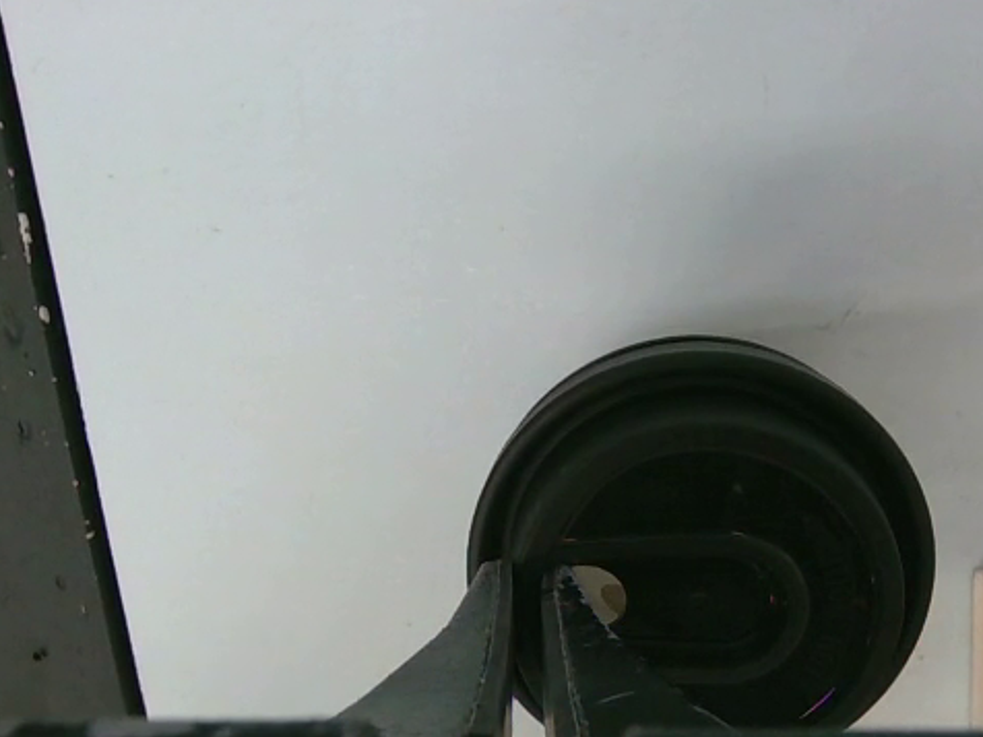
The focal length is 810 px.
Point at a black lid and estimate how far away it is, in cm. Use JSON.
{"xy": [734, 525], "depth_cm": 15.2}
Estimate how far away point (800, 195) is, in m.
0.239
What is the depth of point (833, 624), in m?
0.154
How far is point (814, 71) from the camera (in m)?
0.229
